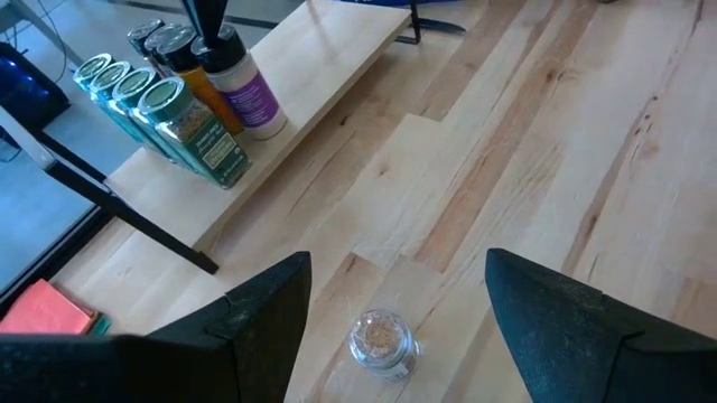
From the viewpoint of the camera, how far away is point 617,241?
0.931 ft

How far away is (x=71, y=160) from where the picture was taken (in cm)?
40.2

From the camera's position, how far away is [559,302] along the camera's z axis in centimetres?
7.1

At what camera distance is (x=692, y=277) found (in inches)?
10.10

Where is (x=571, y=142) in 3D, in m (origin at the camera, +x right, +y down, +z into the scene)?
(0.202, -0.059, 0.345)

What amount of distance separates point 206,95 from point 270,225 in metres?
0.145

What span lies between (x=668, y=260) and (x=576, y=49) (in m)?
0.264

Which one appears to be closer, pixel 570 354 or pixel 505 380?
pixel 570 354

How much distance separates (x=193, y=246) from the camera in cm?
34.1

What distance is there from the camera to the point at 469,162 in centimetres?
36.4

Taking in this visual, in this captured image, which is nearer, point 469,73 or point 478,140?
point 478,140

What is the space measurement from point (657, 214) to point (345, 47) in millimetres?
373

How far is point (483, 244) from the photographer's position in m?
0.312

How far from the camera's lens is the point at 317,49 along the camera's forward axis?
477 mm

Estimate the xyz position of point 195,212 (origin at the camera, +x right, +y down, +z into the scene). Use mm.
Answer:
(-167, 8, 364)

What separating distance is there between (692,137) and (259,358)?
1.335ft

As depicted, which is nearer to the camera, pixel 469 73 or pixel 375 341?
pixel 375 341
